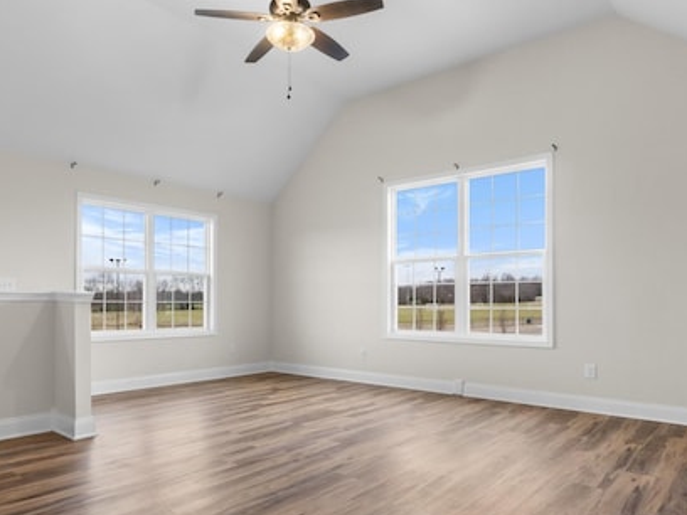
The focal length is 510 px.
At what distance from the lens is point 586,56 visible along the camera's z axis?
5.07 metres

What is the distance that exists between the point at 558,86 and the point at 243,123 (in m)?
3.26

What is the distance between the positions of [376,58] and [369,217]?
71.9 inches

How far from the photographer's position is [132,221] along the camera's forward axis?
18.6ft

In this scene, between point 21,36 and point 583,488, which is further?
point 21,36

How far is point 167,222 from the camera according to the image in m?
6.06

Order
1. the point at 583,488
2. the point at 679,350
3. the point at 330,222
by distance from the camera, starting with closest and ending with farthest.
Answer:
the point at 583,488
the point at 679,350
the point at 330,222

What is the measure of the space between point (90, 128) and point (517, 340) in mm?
4730

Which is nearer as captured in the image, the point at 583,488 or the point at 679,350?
the point at 583,488

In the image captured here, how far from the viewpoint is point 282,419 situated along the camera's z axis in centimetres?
420

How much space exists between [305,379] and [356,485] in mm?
3680

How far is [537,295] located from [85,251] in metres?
4.70

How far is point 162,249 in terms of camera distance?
6.00m

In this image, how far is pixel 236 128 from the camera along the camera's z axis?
19.3 feet

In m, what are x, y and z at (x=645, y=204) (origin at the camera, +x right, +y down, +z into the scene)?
(2.55, -0.44, 4.74)

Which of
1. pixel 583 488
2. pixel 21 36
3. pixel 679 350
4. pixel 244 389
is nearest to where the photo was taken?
pixel 583 488

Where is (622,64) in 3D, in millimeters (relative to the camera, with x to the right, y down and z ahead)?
(2416, -1689, 4916)

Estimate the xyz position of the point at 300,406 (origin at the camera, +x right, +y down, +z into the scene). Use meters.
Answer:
(-0.43, 1.42, 4.76)

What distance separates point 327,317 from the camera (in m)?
6.61

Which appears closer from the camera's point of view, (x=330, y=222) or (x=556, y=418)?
(x=556, y=418)

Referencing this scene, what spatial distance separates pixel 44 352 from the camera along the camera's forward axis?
366 centimetres

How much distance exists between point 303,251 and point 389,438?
11.8ft

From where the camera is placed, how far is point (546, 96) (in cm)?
524
